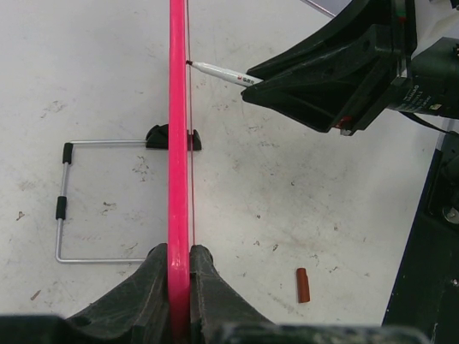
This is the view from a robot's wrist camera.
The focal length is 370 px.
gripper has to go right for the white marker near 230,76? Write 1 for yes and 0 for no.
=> 1
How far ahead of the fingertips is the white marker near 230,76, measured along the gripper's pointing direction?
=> approx. 20 cm
